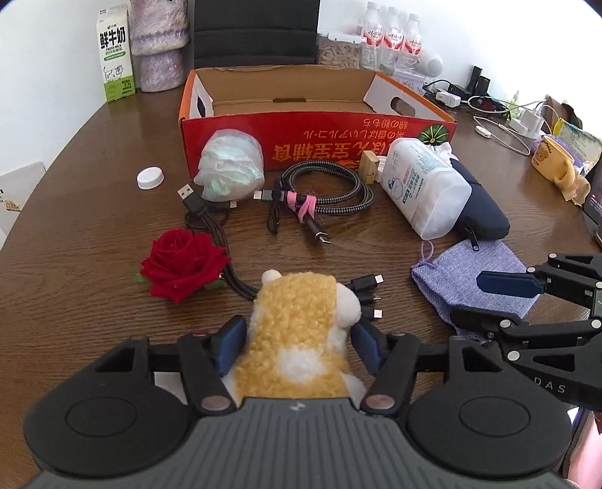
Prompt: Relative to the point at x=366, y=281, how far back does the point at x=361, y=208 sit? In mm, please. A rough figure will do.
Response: Something like 39 millimeters.

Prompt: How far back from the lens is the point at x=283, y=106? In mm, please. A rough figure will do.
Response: Roughly 424 millimeters.

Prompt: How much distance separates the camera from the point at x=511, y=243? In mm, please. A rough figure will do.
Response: 263 millimeters or so.

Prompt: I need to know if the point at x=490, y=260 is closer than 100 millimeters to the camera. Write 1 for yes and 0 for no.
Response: 0

